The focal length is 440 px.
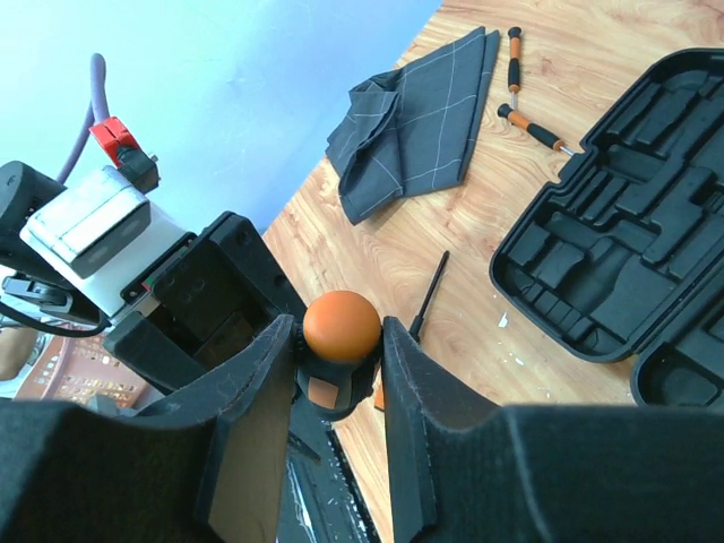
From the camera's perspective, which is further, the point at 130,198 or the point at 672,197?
the point at 672,197

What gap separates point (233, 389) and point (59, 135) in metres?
0.74

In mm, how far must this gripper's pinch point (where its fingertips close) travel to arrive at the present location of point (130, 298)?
118

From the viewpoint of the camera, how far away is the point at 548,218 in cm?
40.6

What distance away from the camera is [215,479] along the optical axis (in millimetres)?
56

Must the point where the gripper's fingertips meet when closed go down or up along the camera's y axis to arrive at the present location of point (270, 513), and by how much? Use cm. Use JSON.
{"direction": "down", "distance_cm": 2.8}

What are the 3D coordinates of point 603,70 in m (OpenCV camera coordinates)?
(0.250, -0.202, 0.445)

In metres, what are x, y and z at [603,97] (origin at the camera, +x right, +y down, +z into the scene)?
(0.243, -0.169, 0.433)

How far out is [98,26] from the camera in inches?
23.60

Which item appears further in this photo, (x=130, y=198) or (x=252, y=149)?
(x=252, y=149)

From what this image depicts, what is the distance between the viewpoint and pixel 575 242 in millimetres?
383

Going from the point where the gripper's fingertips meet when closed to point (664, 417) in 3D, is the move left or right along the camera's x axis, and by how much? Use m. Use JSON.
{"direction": "right", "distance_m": 0.030}

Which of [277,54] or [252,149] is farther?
[252,149]

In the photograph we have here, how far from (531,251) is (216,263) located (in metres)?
0.28

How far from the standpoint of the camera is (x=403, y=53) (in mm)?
731

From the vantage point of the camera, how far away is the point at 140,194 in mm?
189

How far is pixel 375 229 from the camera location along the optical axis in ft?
1.96

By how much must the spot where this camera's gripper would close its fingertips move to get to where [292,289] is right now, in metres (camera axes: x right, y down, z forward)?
(-0.031, -0.008, 0.100)

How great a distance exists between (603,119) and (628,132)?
0.078 feet

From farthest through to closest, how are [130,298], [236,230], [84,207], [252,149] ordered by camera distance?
[252,149], [236,230], [130,298], [84,207]

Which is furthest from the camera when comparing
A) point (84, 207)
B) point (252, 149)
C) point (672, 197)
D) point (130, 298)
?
point (252, 149)

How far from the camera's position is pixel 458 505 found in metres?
0.04

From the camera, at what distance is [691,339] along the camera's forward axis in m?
0.28

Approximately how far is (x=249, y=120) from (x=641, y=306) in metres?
0.64

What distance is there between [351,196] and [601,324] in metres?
0.34

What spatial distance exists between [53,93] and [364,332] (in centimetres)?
71.3

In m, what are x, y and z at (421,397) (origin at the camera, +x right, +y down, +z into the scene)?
(0.011, 0.023, 0.079)
